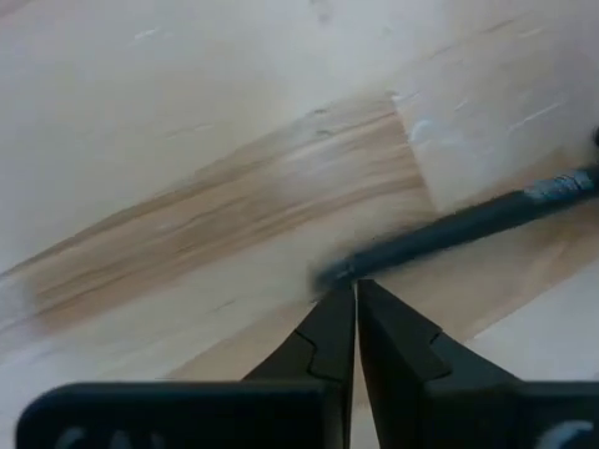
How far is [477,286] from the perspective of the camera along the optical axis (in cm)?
12.9

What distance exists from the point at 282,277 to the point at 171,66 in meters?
0.060

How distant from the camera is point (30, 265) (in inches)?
3.90

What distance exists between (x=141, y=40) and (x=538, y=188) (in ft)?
0.390

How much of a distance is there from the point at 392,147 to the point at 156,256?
0.229 ft

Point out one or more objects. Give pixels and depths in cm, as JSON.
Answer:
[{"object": "black pen", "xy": [502, 205], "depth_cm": 12.1}]

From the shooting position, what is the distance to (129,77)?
9.6 centimetres

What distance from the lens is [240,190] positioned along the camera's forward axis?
106 millimetres

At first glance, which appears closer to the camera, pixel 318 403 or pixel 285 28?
pixel 318 403

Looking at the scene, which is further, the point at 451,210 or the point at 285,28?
the point at 451,210

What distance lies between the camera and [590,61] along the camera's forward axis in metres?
0.121

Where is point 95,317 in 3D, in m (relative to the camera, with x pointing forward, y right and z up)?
(0.105, -0.052, -0.024)

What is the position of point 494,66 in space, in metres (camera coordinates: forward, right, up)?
(0.114, 0.057, 0.046)

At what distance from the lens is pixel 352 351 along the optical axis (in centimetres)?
7.1

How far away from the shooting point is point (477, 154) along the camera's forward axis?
11.9 cm

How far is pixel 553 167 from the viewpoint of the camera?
126 millimetres

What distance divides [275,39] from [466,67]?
0.179ft

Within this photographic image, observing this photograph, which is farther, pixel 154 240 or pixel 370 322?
pixel 154 240
